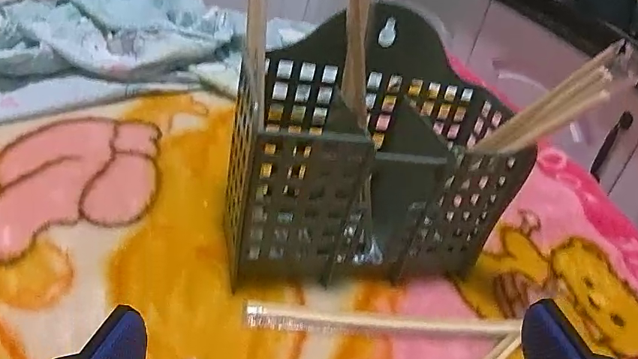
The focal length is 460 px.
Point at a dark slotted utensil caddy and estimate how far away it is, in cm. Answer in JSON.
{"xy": [300, 214], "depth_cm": 25.0}
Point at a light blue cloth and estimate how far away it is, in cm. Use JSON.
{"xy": [29, 55], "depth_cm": 36.6}
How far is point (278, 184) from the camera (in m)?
0.233
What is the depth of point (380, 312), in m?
0.281
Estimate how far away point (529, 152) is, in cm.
26.3
